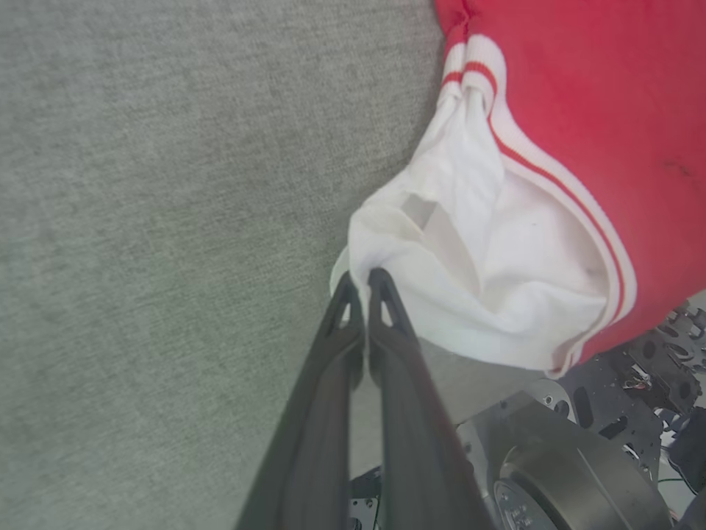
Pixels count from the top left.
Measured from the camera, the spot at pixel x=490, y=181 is 13.0 centimetres away.
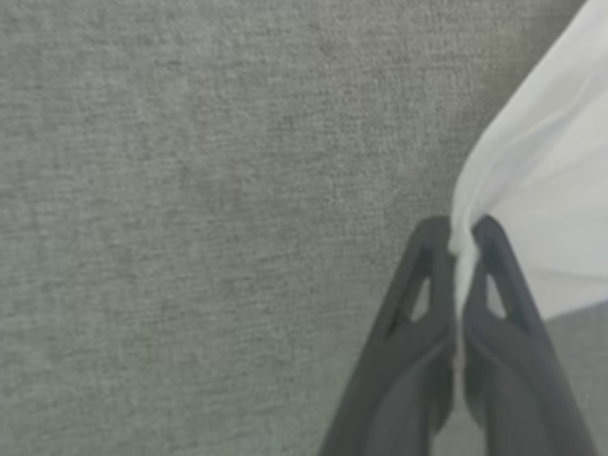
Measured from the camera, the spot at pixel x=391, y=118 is 14.4 centimetres away.
